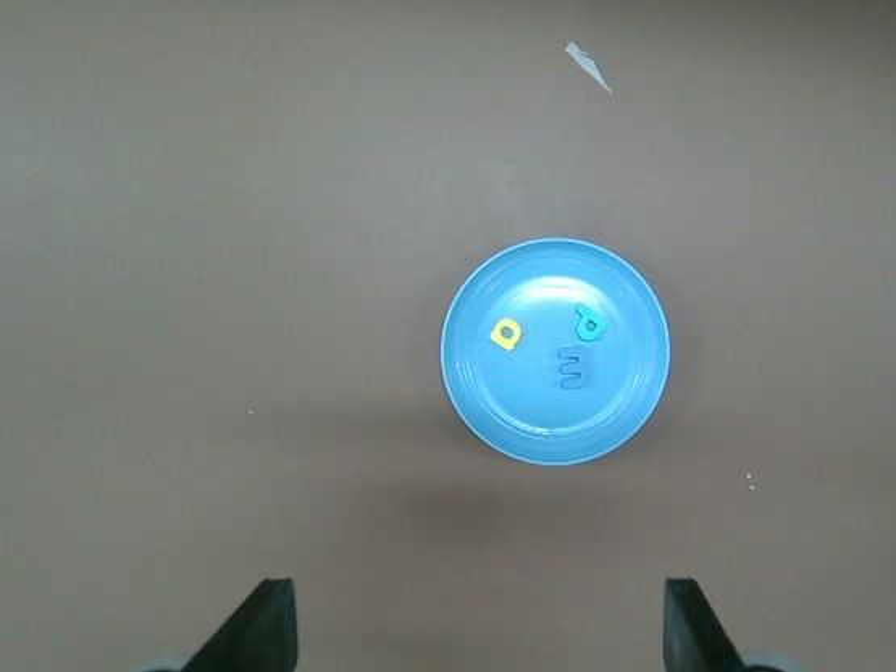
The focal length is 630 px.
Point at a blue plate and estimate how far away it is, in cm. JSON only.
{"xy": [554, 336], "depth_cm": 55.8}
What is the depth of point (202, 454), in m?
0.570
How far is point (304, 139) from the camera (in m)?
0.542
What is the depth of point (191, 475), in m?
0.572
